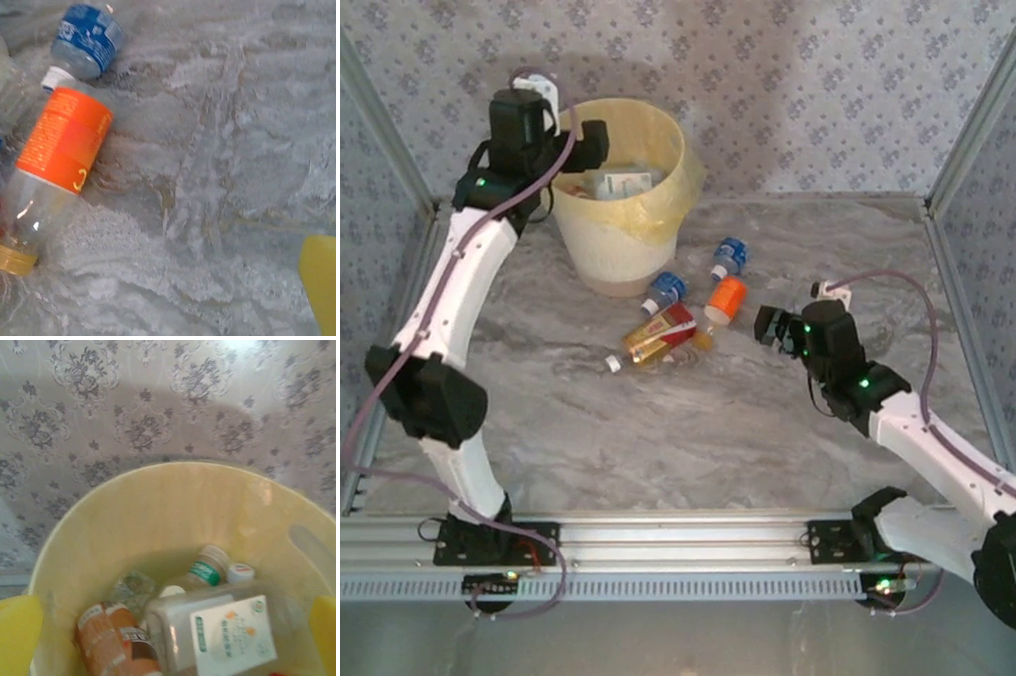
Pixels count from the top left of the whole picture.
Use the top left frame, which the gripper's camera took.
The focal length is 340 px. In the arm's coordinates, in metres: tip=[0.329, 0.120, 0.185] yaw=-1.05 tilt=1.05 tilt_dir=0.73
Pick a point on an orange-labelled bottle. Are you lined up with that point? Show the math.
Orange-labelled bottle: pixel (61, 139)
Going straight down, the gripper lands at: (219, 306)
Gap right in the image ≈ -0.095 m
Gap up in the image ≈ 0.118 m
Image right, in the arm's axes = (cos(yaw), sin(yaw)) = (cos(-1.05), sin(-1.05)) = (0.498, -0.867)
Image up, in the arm's axes = (-sin(yaw), cos(yaw)) = (0.867, 0.498)
Move = gap right × image right + gap up × image up = -0.095 × (0.498, -0.867) + 0.118 × (0.867, 0.498) = (0.055, 0.141) m
Goal = tip + move = (0.329, 0.120) + (0.055, 0.141) = (0.384, 0.261) m
Distance to move = √(0.055² + 0.141²) = 0.151 m
Lined up (within 0.02 m)? 0.151 ≥ 0.02, so no
